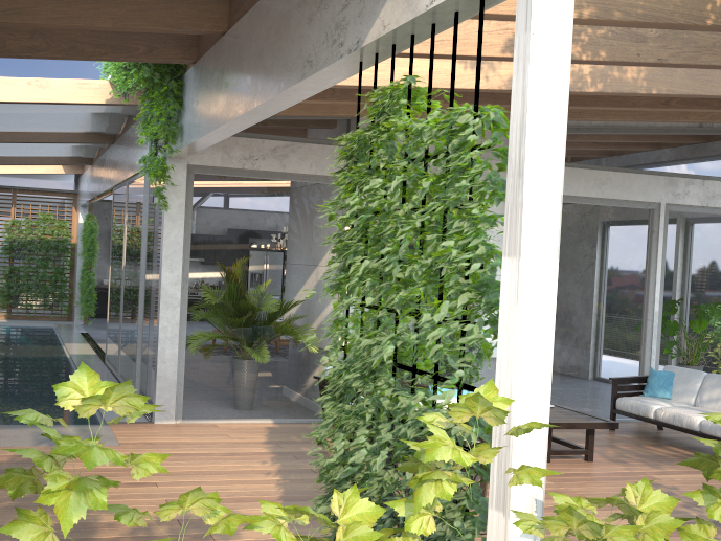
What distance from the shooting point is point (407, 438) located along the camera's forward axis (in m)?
3.46

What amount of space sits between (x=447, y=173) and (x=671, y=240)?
885 cm

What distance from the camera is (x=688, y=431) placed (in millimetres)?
9533

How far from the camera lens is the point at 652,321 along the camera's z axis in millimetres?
11441

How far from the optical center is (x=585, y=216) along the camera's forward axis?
11.1 meters

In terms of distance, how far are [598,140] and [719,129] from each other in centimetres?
171

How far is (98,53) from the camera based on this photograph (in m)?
7.73

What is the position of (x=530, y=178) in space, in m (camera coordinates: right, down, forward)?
(0.52, -0.28, 2.91)

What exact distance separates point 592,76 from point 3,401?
7.33m

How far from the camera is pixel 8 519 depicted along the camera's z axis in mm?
5734

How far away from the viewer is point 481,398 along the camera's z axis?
7.27 feet

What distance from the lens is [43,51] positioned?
24.8 feet

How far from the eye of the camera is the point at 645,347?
450 inches

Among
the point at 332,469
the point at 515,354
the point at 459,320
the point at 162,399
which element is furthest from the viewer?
the point at 162,399

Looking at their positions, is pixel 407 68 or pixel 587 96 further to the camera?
pixel 587 96

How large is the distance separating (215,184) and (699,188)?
5991mm

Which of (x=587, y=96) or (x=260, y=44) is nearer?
(x=260, y=44)

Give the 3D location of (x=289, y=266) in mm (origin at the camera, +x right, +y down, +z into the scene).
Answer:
(-757, -44, 9830)

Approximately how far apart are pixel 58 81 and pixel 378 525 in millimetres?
7835

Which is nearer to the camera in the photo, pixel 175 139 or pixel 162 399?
pixel 175 139

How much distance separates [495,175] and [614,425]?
5940 millimetres

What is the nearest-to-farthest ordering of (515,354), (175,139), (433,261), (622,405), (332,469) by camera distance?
1. (515,354)
2. (433,261)
3. (332,469)
4. (175,139)
5. (622,405)

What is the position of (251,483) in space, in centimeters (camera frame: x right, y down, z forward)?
(-84, 164, 708)
